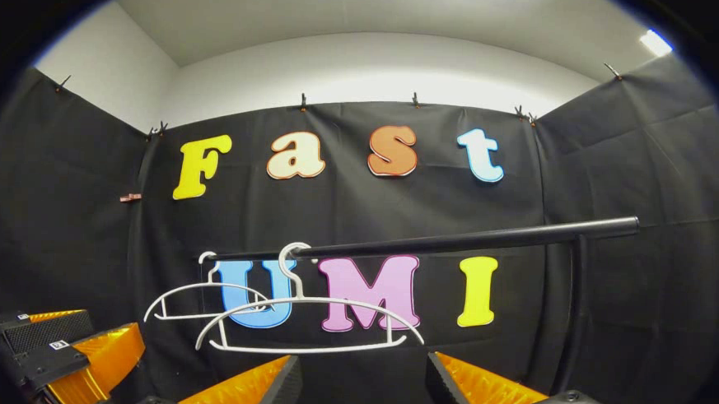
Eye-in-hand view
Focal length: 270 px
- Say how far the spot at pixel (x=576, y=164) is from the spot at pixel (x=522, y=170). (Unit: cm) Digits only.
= 28.4
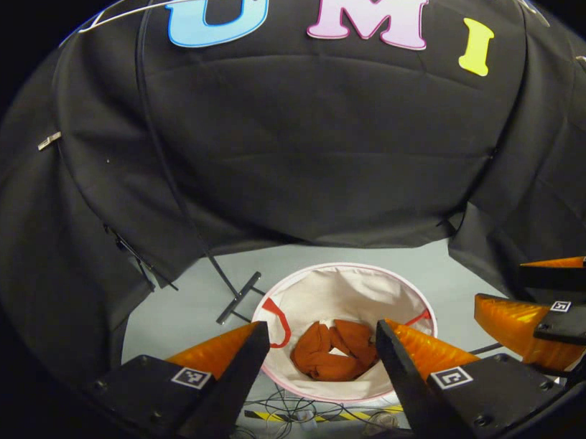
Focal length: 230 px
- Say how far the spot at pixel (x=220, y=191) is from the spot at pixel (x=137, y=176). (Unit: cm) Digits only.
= 32.5
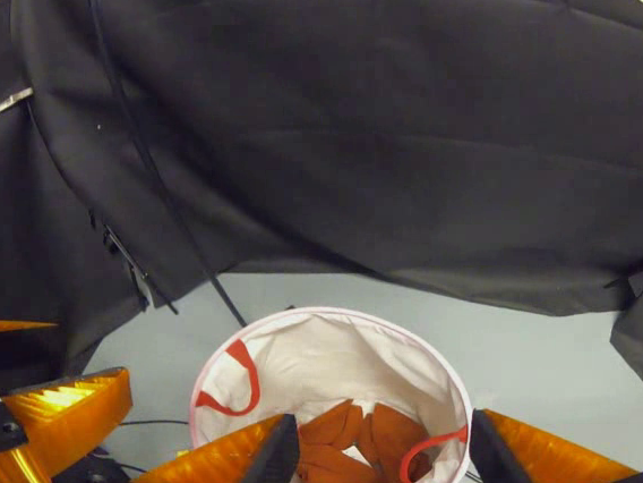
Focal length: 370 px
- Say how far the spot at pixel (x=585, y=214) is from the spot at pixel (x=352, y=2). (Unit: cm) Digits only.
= 73.1
